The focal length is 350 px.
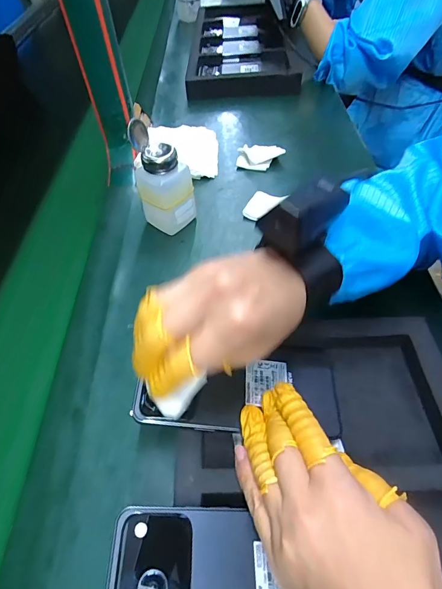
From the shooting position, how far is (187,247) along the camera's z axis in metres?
0.433

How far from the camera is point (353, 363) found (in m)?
0.320

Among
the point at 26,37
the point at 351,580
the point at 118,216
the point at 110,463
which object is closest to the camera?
the point at 351,580

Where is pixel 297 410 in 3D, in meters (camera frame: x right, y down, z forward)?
(0.052, 0.078, 0.242)

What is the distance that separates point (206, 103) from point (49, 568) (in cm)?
68.9

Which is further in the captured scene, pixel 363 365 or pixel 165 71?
pixel 165 71

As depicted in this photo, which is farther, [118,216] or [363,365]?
[118,216]

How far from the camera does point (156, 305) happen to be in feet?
0.689

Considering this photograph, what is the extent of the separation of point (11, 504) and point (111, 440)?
0.087 metres

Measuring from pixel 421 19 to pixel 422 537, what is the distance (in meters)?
0.708

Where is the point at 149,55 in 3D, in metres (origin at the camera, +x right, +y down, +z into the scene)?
(-0.148, -0.493, 0.699)

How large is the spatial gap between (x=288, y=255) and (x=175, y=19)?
98.8 centimetres

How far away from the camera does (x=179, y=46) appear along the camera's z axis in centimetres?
92.5

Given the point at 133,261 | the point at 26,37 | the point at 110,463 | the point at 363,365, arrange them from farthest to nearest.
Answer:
the point at 26,37 → the point at 133,261 → the point at 363,365 → the point at 110,463

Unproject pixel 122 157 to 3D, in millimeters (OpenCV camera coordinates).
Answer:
(-141, -195, 487)

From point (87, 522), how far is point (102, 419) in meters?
0.074

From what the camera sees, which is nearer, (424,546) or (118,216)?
(424,546)

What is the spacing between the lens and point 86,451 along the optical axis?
288 mm

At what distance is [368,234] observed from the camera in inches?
10.34

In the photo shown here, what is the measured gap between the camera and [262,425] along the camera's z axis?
0.840 ft

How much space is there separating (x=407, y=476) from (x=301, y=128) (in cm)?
64.8

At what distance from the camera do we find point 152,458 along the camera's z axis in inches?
11.03

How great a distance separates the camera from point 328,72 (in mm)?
643
